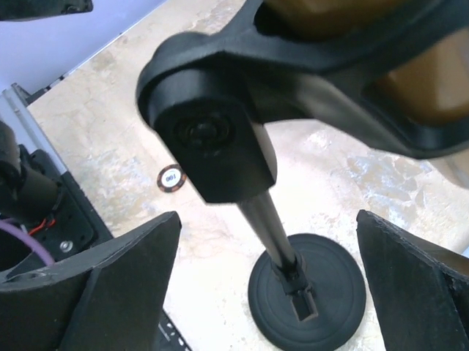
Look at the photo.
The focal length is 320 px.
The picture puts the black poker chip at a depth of 0.410 m.
